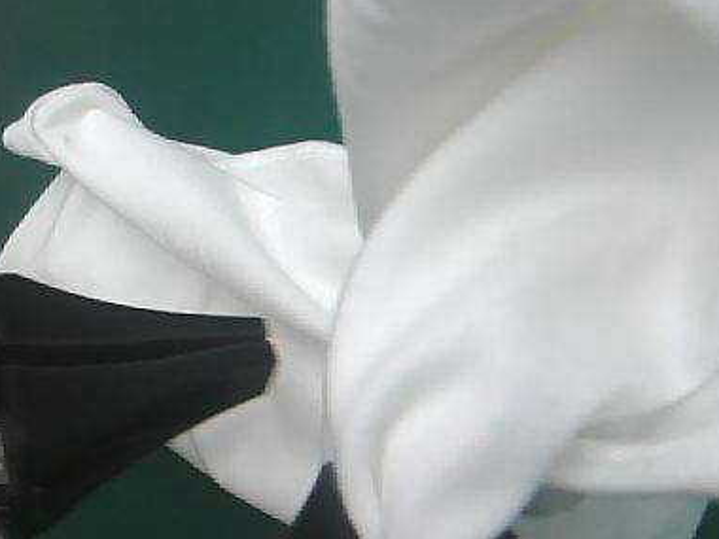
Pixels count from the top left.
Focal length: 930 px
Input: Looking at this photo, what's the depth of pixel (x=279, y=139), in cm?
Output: 42.4
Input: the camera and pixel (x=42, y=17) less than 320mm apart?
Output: No.
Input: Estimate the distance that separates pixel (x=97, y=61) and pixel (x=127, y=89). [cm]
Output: 4.0
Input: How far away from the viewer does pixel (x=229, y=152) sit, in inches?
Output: 17.5
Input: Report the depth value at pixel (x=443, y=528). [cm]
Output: 9.6
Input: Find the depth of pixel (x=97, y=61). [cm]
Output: 53.7
